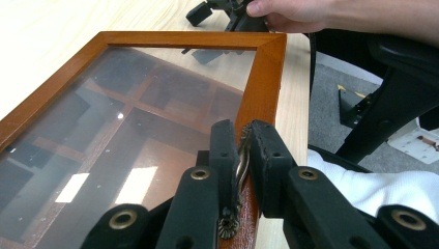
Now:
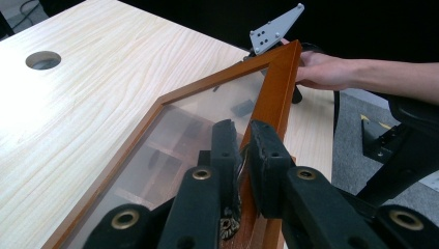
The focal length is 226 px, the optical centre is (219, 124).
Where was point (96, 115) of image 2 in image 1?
[18, 61]
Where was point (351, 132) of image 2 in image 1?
[329, 102]
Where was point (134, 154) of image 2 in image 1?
[61, 98]
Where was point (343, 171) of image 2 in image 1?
[321, 140]
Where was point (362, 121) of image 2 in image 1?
[339, 91]
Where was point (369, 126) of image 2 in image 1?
[345, 95]
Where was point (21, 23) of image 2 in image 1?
out of view
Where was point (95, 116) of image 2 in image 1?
[17, 62]
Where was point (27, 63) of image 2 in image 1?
out of view
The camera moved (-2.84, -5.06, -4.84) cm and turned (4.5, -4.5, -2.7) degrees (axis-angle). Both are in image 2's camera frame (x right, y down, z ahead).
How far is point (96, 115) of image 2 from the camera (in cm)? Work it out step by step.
Same point in image 1: (18, 61)
Lens distortion: small
With the camera's turn undone = (18, 61) rotated by (-4.5, 4.5, 2.7) degrees = (54, 75)
Shift in x = 54 − 96 = -42 px
Pixels from centre = 54 − 219 = -165 px
Depth = (focal length × move right − pixels from centre × move ahead) ÷ shift = (226 × (-2.84) − (-165) × (-4.84)) ÷ (-42) = (-641.84 − 798.6) ÷ (-42) = -1440.44 ÷ (-42) = 34.3 cm
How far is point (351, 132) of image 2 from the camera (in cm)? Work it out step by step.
Same point in image 1: (329, 102)
Lens distortion: small
With the camera's turn undone = (329, 102) rotated by (-4.5, 4.5, 2.7) degrees = (352, 125)
Shift in y = 125 − 132 = -7 px, too small to triangulate
Estimated depth ≈ 154.9 cm
